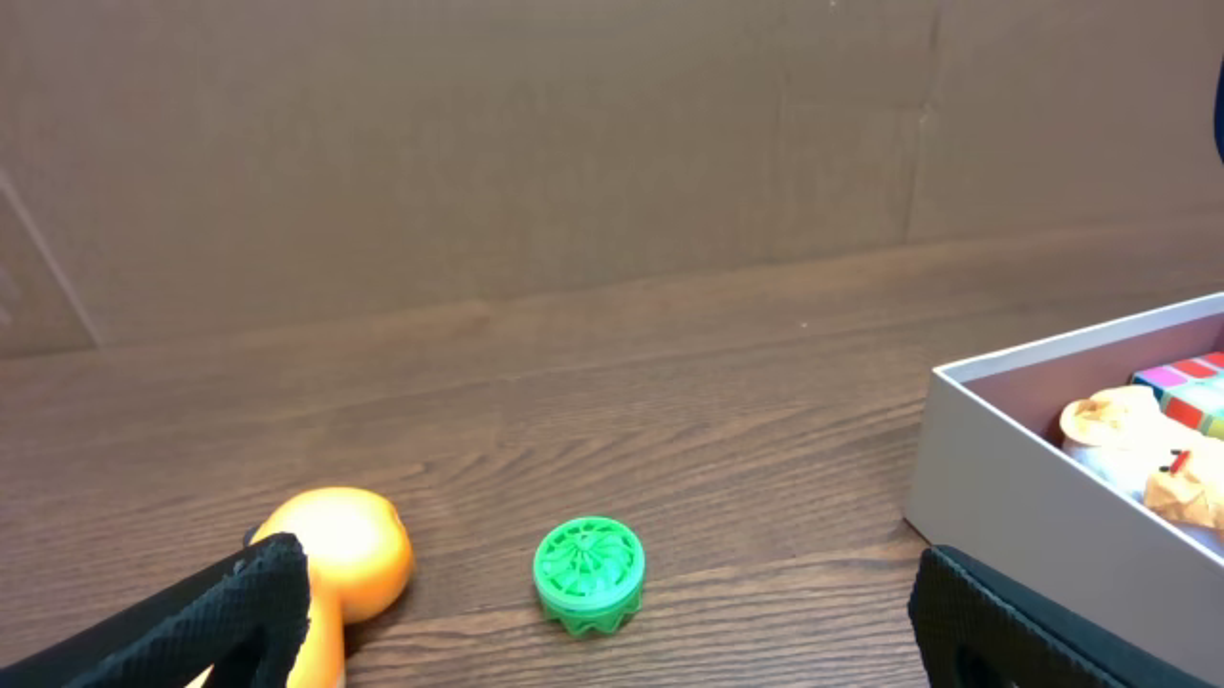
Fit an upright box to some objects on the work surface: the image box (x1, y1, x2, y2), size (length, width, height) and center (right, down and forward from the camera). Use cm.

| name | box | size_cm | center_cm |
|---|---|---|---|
| green plastic object | [534, 516, 645, 636] | [4.9, 4.8, 2.5] | [-0.9, 11.0, 28.6] |

